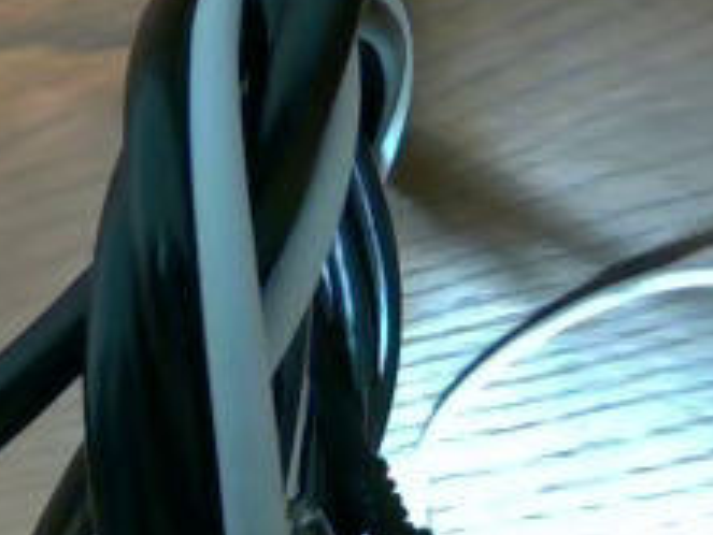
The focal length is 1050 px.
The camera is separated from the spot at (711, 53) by 6 inches.
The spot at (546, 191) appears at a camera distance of 7 inches.
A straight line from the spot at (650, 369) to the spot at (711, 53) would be 2 inches long.
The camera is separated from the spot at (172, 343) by 3 inches.
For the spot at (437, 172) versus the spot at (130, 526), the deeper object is the spot at (437, 172).
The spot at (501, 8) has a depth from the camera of 6 inches.
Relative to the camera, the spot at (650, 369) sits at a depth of 7 inches.
